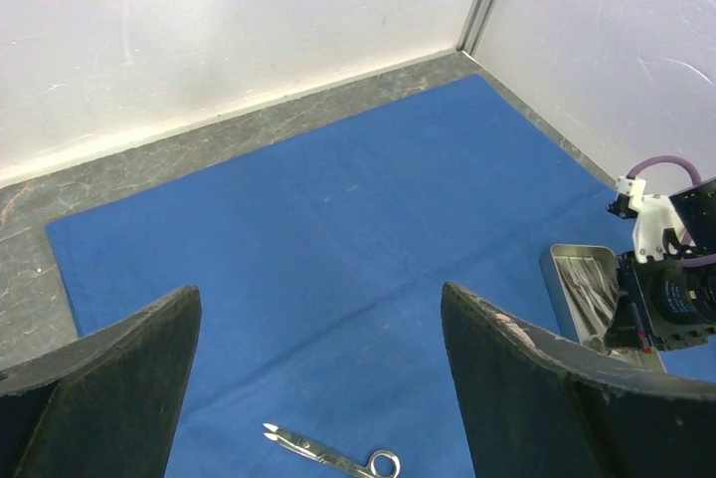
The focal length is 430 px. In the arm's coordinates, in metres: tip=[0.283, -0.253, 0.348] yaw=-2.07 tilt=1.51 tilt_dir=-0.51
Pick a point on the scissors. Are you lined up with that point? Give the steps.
Scissors: pixel (301, 445)
Where the gripper would land if lowered vertically: (296, 458)
Gap right in the image ≈ 0.005 m
Gap up in the image ≈ 0.011 m
Image right, in the arm's axes = (cos(yaw), sin(yaw)) = (cos(-2.07), sin(-2.07)) = (-0.479, -0.878)
Image up, in the arm's axes = (-sin(yaw), cos(yaw)) = (0.878, -0.479)
Move = gap right * image right + gap up * image up = 0.005 * (-0.479, -0.878) + 0.011 * (0.878, -0.479) = (0.007, -0.010) m
Goal = tip + move = (0.283, -0.253) + (0.007, -0.010) = (0.290, -0.263) m
Length of the move = sqrt(0.007^2 + (-0.010)^2) = 0.012 m
Lined up (within 0.02 m)? 0.012 < 0.02, so yes
